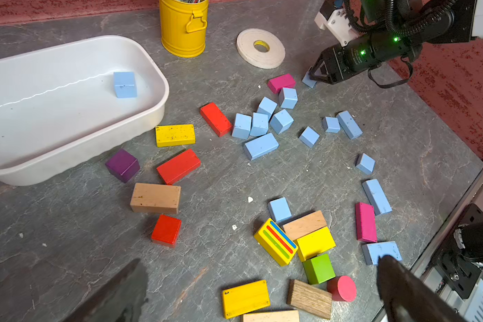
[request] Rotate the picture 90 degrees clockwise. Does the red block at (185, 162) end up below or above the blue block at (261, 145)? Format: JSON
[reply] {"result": "above"}
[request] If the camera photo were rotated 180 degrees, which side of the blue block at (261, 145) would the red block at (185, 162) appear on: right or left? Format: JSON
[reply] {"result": "right"}
